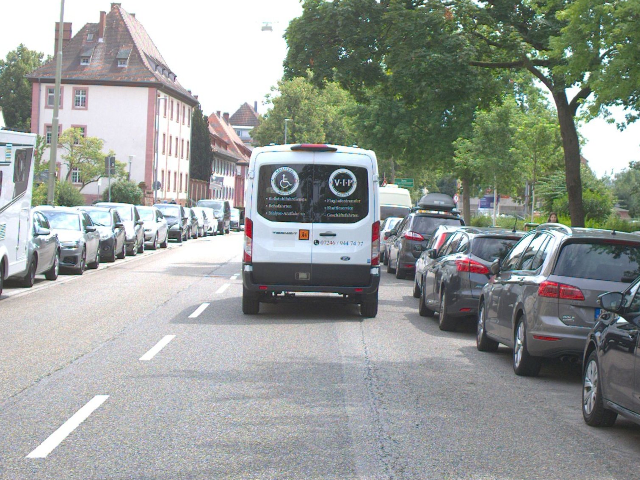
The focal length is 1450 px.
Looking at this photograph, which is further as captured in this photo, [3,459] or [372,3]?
[372,3]

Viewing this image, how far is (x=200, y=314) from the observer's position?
832 inches

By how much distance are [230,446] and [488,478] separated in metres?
1.78

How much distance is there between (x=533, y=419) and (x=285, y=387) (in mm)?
2338

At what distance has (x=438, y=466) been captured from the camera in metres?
8.83

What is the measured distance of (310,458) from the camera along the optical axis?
8.90 meters

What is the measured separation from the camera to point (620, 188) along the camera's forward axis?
228 feet

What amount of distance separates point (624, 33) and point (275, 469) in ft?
64.4

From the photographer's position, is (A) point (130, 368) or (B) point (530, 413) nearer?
(B) point (530, 413)

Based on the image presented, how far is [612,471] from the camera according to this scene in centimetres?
919

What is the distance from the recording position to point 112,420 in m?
10.6

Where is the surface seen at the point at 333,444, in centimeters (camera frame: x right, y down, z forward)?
(9, 134, 955)

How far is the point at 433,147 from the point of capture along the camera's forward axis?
66985 mm

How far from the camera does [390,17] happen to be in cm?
3668

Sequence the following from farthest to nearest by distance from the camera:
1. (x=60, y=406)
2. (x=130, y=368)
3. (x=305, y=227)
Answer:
(x=305, y=227)
(x=130, y=368)
(x=60, y=406)

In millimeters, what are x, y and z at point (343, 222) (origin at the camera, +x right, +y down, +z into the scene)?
(332, -240, 19956)

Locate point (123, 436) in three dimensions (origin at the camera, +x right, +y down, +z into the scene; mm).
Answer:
(-1330, 1325, 9842)

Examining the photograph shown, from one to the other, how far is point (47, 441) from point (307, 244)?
10482 mm

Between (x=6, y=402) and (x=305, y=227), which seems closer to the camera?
(x=6, y=402)

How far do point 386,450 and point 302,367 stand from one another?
16.4 ft

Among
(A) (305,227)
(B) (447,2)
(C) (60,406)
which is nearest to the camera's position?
(C) (60,406)

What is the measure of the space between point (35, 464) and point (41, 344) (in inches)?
315

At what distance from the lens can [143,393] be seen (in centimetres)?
1218
